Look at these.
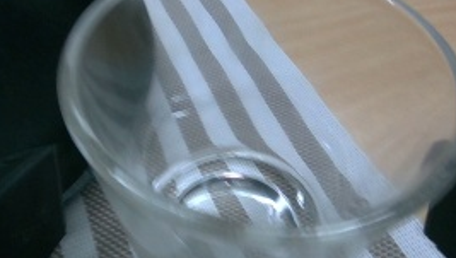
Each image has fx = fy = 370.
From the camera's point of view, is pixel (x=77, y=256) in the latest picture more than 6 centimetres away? Yes
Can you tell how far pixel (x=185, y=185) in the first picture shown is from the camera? Around 12.8 centimetres
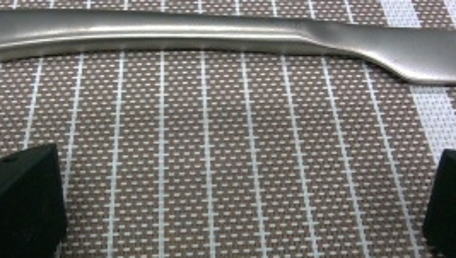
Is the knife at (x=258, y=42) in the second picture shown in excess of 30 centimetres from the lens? No
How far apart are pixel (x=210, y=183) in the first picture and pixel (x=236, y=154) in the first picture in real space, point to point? Around 1.4 centimetres
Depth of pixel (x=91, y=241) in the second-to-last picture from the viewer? Around 13.0 centimetres
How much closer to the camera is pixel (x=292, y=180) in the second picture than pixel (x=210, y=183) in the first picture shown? 3.2 centimetres
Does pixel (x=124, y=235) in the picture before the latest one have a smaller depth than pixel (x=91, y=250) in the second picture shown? No
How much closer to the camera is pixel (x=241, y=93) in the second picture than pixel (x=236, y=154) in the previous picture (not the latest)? 2.1 centimetres
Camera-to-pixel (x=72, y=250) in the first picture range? Around 12.7 centimetres
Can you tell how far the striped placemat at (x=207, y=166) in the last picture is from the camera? Around 10.1 centimetres
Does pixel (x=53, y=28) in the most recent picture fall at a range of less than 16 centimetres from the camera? Yes
